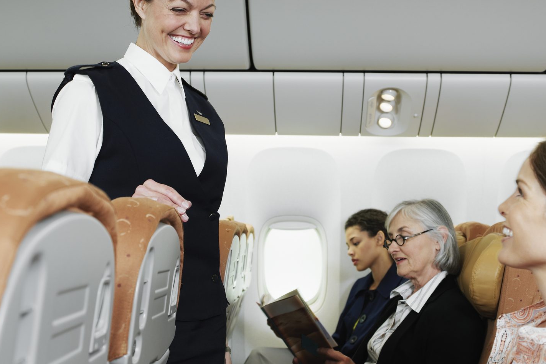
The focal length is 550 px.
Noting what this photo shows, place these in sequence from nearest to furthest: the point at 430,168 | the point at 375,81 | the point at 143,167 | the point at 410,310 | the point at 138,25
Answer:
the point at 143,167
the point at 138,25
the point at 410,310
the point at 375,81
the point at 430,168

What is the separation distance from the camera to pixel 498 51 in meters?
3.61

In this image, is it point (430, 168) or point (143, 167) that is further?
point (430, 168)

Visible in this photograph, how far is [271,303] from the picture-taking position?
2859 mm

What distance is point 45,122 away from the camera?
447cm

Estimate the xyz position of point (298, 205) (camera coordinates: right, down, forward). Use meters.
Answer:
(0.24, 0.21, 5.13)

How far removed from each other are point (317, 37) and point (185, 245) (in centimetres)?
244

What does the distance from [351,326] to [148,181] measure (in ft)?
9.89

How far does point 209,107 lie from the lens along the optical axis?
192cm

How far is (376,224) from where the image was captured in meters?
4.47

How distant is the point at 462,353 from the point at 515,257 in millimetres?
895

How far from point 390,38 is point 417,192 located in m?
1.85

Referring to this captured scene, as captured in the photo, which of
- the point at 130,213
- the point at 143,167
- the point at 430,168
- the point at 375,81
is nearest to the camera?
the point at 130,213

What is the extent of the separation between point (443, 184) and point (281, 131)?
1.64 meters

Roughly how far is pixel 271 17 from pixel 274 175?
1.89 meters

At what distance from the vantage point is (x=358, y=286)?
14.9 feet

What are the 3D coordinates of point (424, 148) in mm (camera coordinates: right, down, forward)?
(1376, -306, 4948)

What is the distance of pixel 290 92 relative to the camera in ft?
13.3

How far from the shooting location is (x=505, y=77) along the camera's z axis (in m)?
3.86

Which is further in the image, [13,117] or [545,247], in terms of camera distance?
[13,117]

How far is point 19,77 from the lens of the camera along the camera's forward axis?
13.3 feet

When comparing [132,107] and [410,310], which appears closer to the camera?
[132,107]

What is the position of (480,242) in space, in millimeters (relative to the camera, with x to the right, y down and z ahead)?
(945, 275, 2491)
